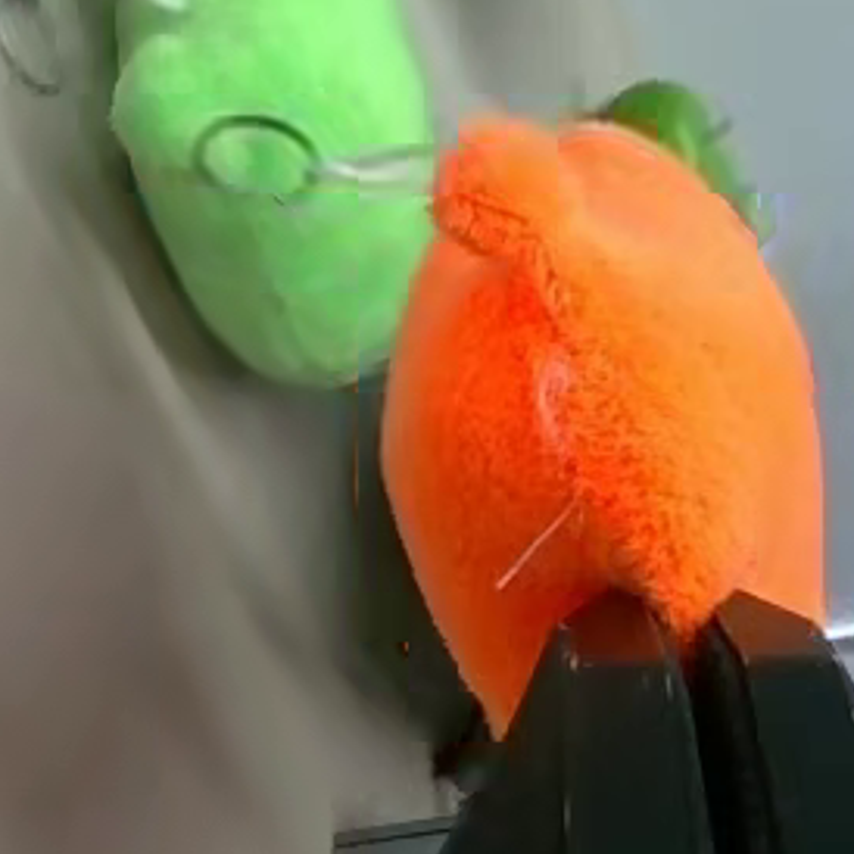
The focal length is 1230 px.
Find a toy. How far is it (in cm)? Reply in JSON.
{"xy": [285, 35], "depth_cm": 19.9}
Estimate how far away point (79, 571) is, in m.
0.18
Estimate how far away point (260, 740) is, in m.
0.22
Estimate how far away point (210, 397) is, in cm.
22.2
